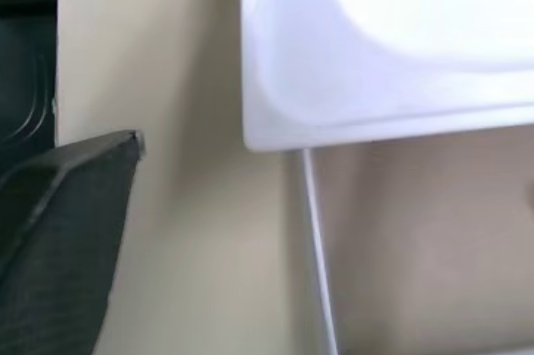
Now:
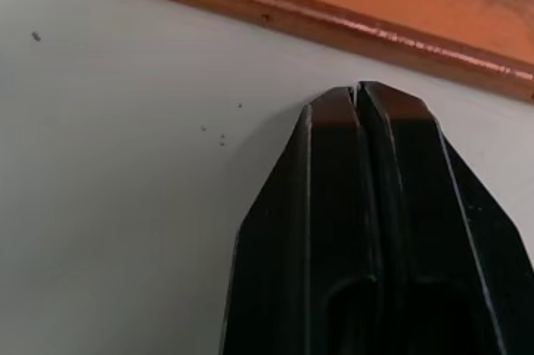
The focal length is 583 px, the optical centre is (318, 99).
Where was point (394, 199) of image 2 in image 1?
on the gripper
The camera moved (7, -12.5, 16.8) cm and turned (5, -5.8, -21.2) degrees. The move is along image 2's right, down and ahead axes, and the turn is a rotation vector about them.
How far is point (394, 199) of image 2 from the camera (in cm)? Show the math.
Same point in image 1: it moves with the camera, so can't triangulate
Estimated depth: about 6.4 cm
